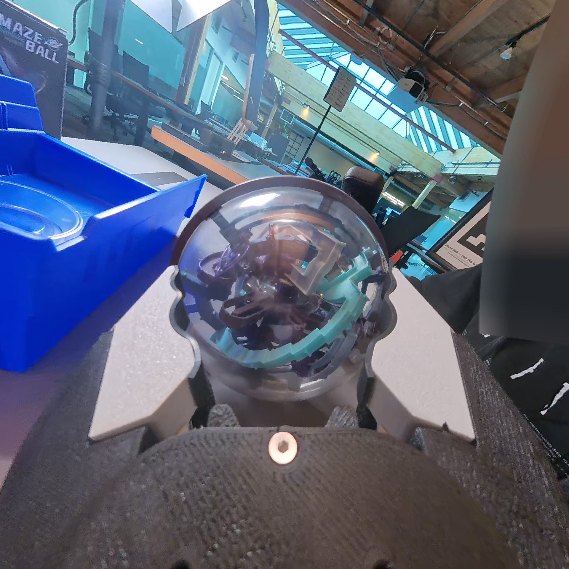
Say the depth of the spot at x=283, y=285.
about 13 centimeters
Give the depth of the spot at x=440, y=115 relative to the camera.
about 445 centimeters
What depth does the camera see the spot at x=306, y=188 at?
about 13 centimeters
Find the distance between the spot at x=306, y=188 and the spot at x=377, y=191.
about 17 centimeters
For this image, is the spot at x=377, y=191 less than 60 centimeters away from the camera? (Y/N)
Y
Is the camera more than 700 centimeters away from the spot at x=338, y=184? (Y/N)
N
